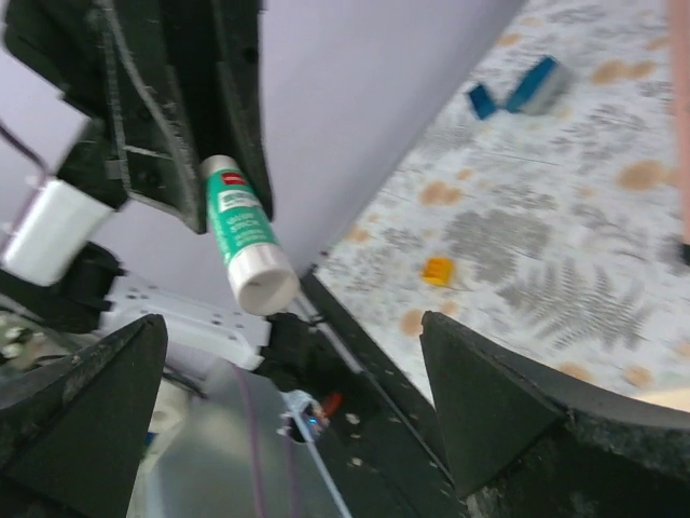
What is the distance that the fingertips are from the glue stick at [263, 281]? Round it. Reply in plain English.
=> Distance from the claw tips to the glue stick at [263, 281] is estimated at 0.02 meters.
